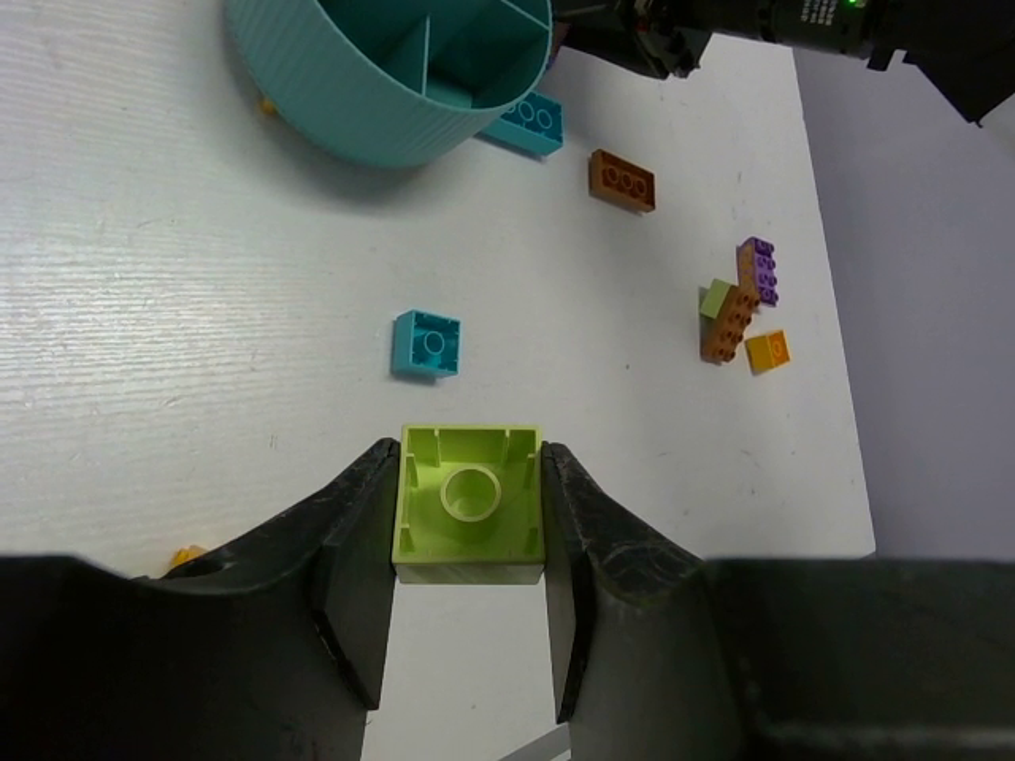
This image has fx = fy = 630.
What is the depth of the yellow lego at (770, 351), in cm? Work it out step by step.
Real size ≈ 3.7 cm
Opposite edges: (750, 357), (788, 346)
Size in pixels = √((788 − 750)² + (357 − 346)²) = 40 px
Depth = focal length × real size / size in pixels = 630 × 3.7 / 40 = 58.3 cm
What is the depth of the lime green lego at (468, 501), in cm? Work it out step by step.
Real size ≈ 3.5 cm
Opposite edges: (468, 427), (468, 582)
Size in pixels = 582 − 427 = 155 px
Depth = focal length × real size / size in pixels = 630 × 3.5 / 155 = 14.2 cm
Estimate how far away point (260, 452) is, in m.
0.30
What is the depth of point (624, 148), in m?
0.51
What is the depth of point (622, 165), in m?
0.48
